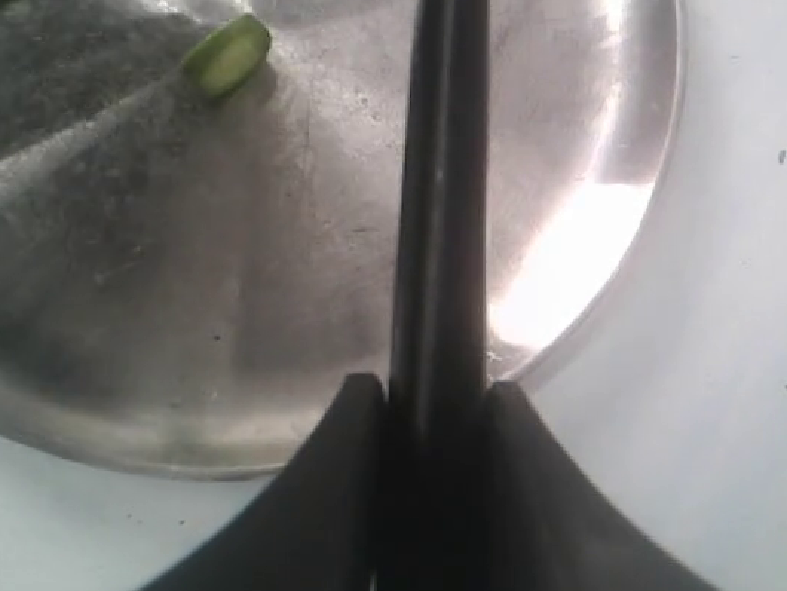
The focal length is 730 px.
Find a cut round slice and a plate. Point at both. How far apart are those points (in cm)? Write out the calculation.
Cut round slice: at (229, 55), depth ≈ 20.1 cm
Plate: at (180, 259), depth ≈ 20.6 cm
Difference across the image ≈ 5.8 cm
Depth difference = 20.6 - 20.1 = 0.5 cm
Total distance = √(difference across the image² + depth difference²) = √(5.8² + 0.5²) = 5.8 cm
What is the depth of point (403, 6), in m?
0.225
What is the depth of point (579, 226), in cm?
22.4
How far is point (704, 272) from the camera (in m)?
0.232
